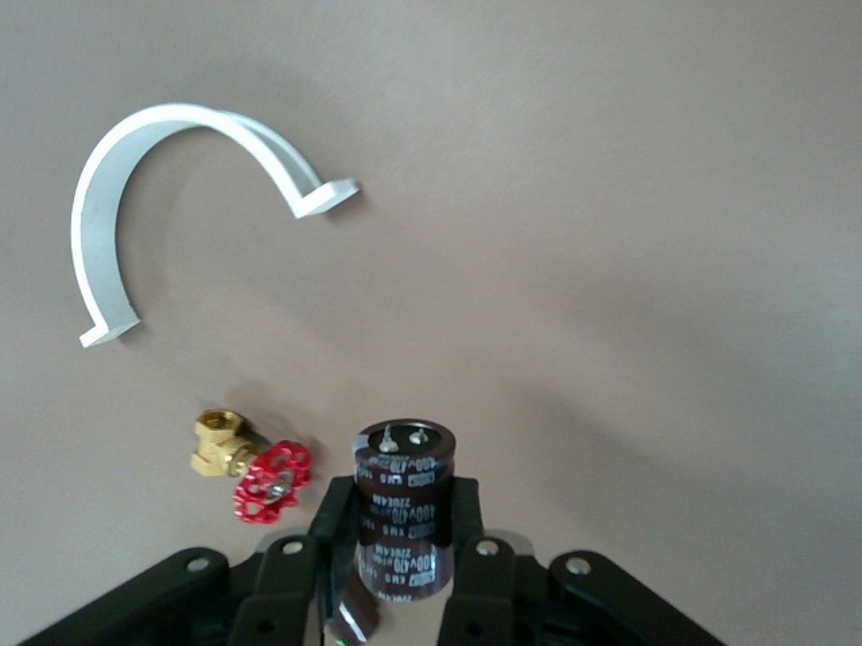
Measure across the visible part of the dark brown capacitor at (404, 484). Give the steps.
Real span ≈ 5.3 cm
Edges: (404, 419), (404, 600)
Span in pixels = 600 − 419 = 181 px
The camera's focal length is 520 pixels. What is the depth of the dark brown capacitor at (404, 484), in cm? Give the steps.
Depth = focal length × real span ÷ span in pixels = 520 × 5.3 ÷ 181 = 15.2 cm
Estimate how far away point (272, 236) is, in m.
0.290
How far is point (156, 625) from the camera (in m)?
0.095
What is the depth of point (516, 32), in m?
0.233
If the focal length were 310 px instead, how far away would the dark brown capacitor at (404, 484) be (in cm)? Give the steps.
Depth = focal length × real span ÷ span in pixels = 310 × 5.3 ÷ 181 = 9.1 cm
